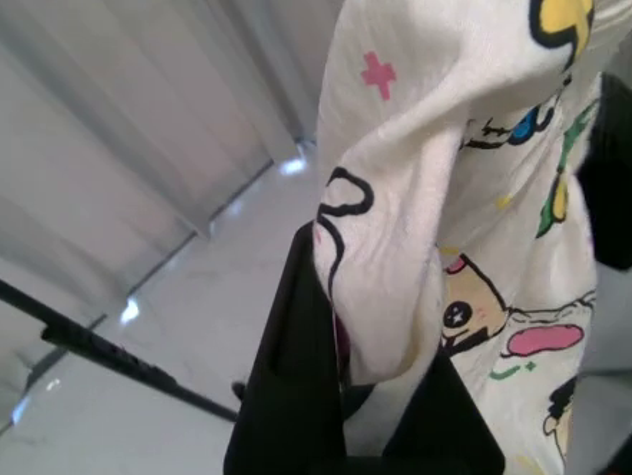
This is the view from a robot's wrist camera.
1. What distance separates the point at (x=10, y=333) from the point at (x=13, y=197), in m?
approximately 0.492 metres
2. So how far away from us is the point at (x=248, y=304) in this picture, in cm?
approximately 143.8 centimetres
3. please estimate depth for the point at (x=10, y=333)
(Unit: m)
approximately 1.426 metres
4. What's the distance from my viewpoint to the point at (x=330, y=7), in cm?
approximately 151.7 centimetres
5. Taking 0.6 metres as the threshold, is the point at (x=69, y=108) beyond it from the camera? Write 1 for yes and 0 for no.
1
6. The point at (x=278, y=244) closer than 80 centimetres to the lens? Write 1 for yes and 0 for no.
0
